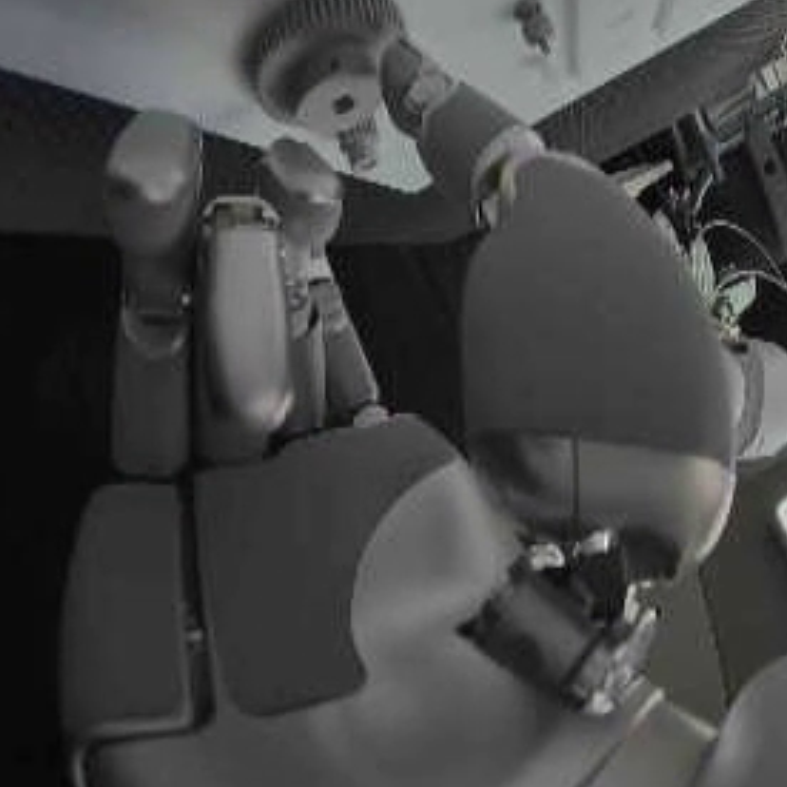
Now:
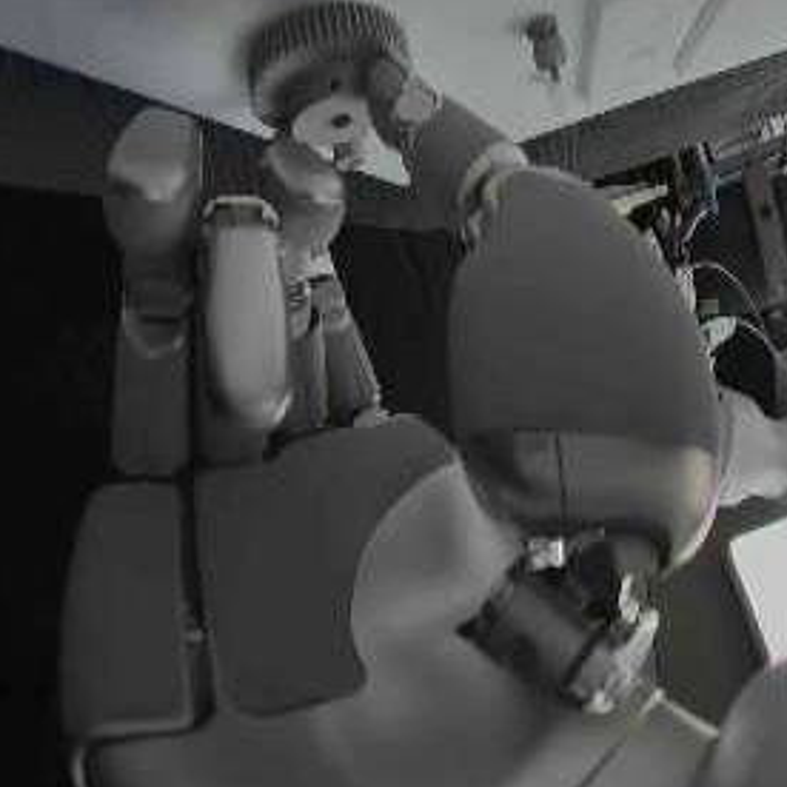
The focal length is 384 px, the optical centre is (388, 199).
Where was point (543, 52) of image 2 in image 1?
[531, 31]
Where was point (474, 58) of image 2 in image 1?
[469, 48]
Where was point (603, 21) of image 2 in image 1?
out of view
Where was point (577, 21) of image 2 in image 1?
out of view
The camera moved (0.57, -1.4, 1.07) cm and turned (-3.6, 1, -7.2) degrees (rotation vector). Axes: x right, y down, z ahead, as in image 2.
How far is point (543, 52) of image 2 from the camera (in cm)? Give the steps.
In image 1: (531, 31)
Lens distortion: too large to triangulate
Depth ≈ 14.0 cm
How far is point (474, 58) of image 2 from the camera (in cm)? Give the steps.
In image 1: (469, 48)
Lens distortion: too large to triangulate
Depth ≈ 16.2 cm
